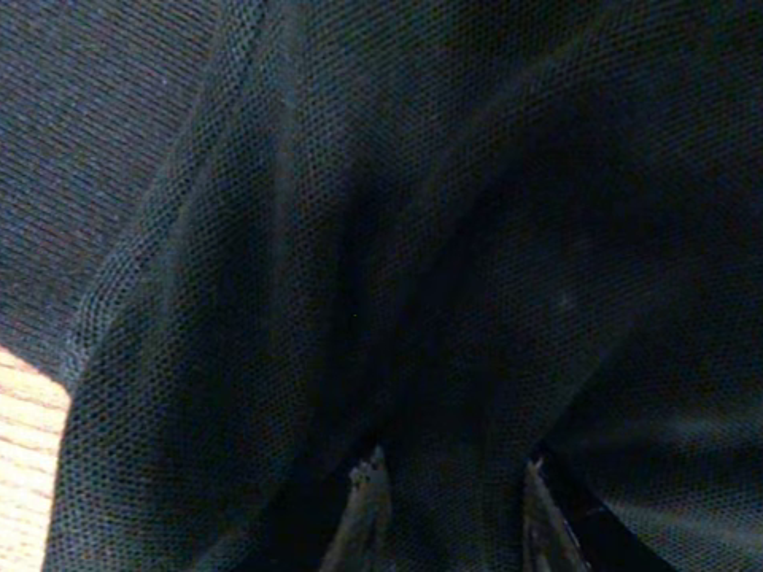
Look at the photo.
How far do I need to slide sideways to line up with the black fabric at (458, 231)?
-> 0.1 inches to the right
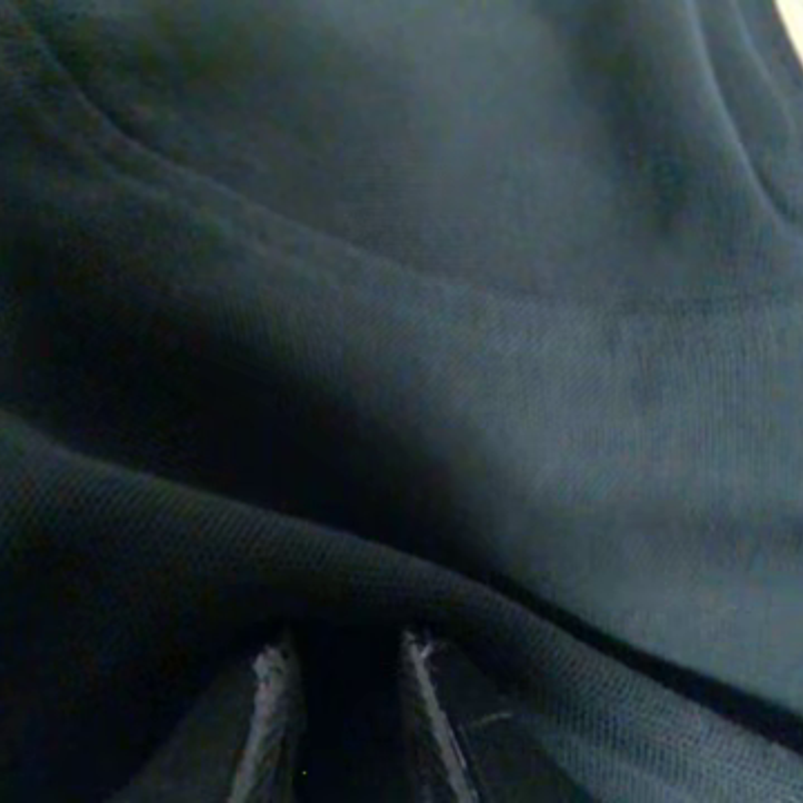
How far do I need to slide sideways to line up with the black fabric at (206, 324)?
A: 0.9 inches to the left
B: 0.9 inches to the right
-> A
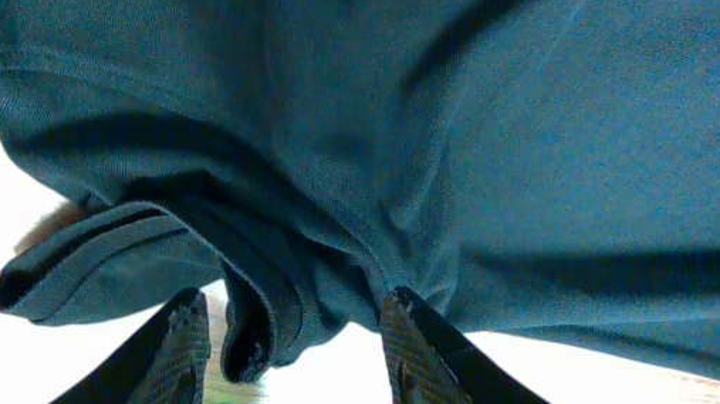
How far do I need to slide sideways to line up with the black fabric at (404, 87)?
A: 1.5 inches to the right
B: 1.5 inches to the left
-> A
